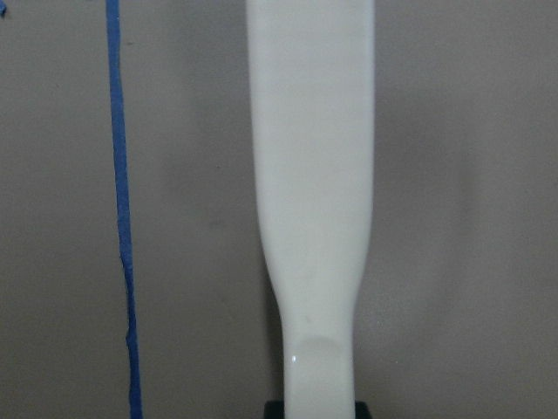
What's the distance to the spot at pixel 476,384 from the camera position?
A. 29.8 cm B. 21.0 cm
A.

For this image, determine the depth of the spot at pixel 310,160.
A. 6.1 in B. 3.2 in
A.

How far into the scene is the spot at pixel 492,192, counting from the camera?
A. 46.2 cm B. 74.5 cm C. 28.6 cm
C.

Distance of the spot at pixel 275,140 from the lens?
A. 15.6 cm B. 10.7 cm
A.

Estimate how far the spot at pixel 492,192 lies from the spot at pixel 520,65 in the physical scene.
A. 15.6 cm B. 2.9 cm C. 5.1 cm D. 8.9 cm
D.

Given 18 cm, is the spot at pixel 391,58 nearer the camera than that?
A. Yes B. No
B.

